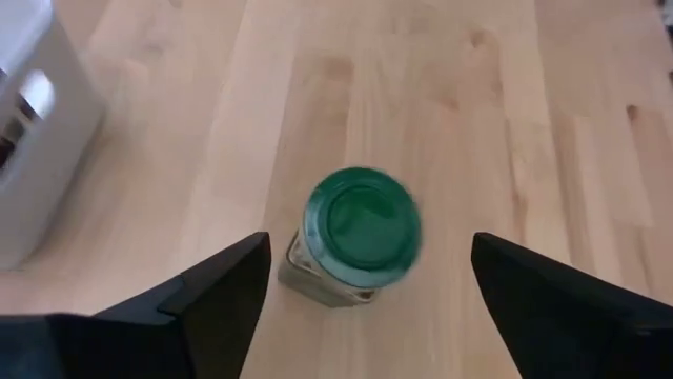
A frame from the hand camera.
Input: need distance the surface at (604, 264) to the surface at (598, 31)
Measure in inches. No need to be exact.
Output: Approximately 11 in
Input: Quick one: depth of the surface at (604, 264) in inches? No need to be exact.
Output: Approximately 11 in
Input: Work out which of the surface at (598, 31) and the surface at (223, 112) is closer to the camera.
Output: The surface at (223, 112)
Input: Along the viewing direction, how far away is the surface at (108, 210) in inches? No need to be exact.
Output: Approximately 8 in
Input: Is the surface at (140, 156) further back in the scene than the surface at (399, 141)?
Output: No
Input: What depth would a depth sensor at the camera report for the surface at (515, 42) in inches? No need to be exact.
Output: Approximately 13 in
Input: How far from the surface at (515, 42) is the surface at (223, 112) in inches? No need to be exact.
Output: Approximately 11 in
